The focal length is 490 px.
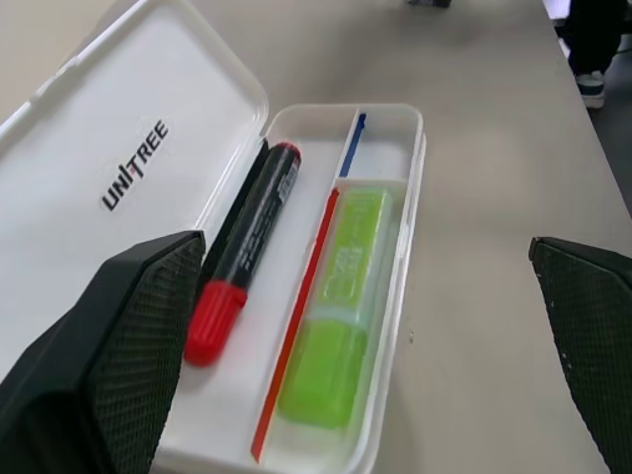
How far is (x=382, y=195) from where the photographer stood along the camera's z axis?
0.759 feet

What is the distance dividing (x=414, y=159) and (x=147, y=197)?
0.422 ft

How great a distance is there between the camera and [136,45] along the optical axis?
0.738 ft

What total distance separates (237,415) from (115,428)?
0.133 m

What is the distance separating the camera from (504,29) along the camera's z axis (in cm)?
33.4

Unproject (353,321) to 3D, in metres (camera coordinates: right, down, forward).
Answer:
(0.015, 0.033, 0.194)

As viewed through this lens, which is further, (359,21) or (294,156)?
(359,21)

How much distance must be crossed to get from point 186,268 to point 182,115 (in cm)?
16.6

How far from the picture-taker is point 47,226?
7.03 inches

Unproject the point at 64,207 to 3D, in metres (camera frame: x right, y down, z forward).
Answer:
(-0.093, -0.011, 0.185)

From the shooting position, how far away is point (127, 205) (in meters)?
0.207

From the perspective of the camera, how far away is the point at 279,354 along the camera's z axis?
19.9 centimetres

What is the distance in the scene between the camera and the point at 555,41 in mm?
313

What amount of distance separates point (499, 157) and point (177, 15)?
0.594 ft

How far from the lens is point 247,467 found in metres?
0.175

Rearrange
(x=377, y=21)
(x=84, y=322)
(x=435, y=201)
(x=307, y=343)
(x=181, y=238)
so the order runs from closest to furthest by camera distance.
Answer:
(x=84, y=322)
(x=181, y=238)
(x=307, y=343)
(x=435, y=201)
(x=377, y=21)
